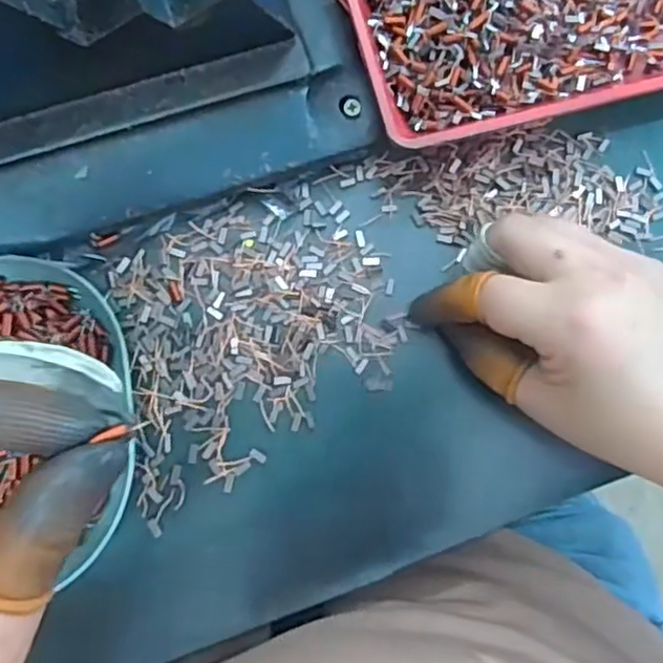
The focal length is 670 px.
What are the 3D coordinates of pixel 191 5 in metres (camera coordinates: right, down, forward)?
(-0.053, -0.123, 0.245)

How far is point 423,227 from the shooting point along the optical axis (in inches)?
12.21

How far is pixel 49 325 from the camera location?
0.973 feet

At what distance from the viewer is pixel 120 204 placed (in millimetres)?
293

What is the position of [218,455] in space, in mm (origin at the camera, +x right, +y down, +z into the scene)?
(-48, 52, 303)

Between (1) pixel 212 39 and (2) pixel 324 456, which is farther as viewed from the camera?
(2) pixel 324 456

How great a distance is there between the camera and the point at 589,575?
0.396 m

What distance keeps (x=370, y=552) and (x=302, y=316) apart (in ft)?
0.347

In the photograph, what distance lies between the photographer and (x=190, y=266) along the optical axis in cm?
30.9

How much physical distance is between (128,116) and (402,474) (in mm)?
194

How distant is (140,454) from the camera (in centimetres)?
30.1

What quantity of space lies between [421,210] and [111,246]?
0.465 ft

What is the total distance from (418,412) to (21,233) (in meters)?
0.188

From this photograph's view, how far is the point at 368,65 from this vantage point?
0.284 meters

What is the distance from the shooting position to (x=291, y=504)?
0.993 feet

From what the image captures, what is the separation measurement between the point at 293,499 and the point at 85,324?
0.117 m

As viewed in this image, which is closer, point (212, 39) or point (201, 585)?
point (212, 39)

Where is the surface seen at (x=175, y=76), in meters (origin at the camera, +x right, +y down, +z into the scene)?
(-0.067, -0.110, 0.282)

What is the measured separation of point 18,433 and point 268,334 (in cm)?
14.4

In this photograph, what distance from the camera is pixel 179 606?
0.995ft

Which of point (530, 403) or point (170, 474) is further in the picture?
point (170, 474)
